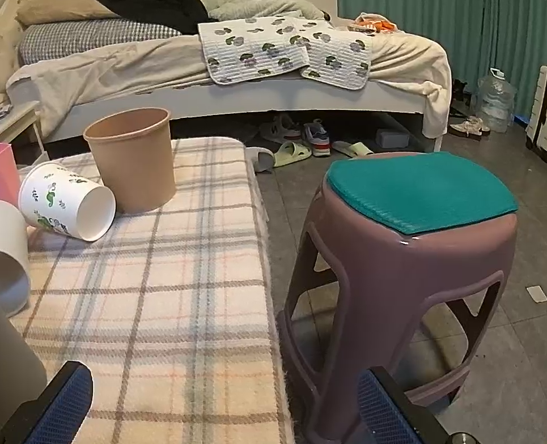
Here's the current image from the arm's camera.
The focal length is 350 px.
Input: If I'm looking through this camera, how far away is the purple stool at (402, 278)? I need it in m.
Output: It's about 0.392 metres away.
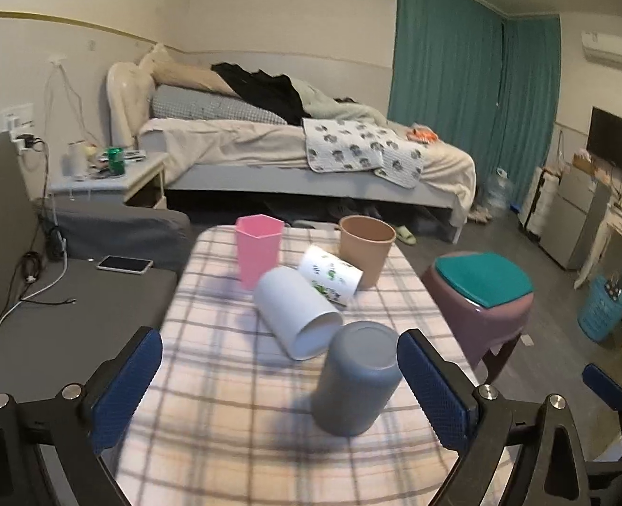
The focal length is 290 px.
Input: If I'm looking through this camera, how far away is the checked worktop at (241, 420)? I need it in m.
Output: It's about 0.239 metres away.
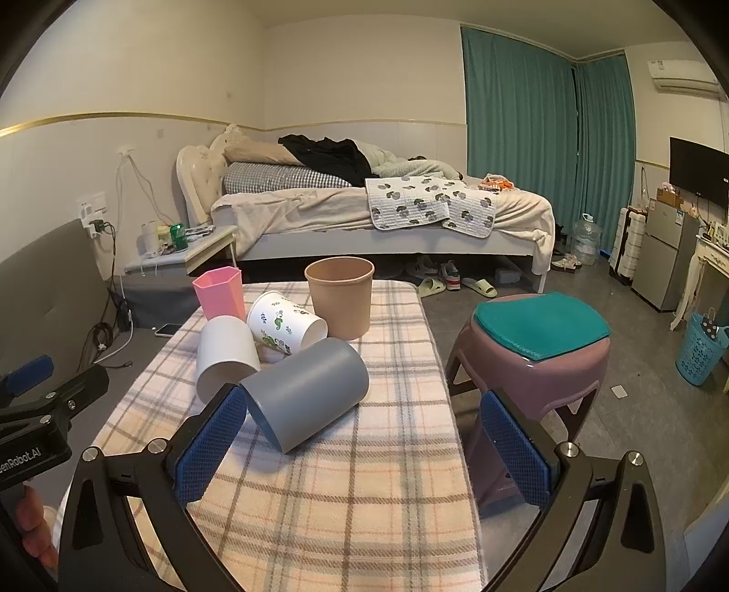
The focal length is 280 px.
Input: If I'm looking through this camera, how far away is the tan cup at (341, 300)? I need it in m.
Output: It's about 0.332 metres away.
